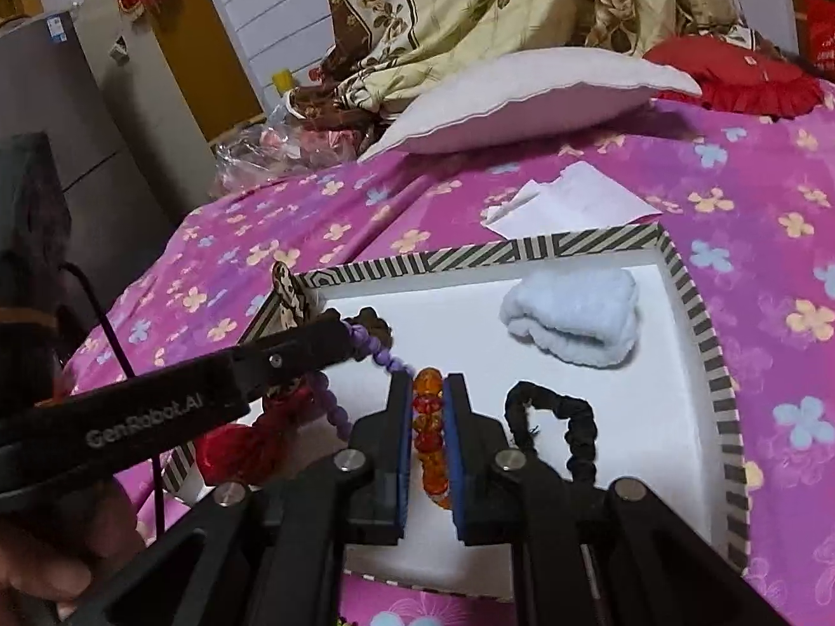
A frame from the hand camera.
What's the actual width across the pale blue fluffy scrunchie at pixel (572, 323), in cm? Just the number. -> 5.3
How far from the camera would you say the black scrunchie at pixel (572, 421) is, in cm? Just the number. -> 18.1
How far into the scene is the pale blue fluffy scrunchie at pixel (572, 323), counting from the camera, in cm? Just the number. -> 20.1
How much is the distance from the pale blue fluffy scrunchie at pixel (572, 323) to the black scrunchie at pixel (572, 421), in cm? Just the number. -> 5.4
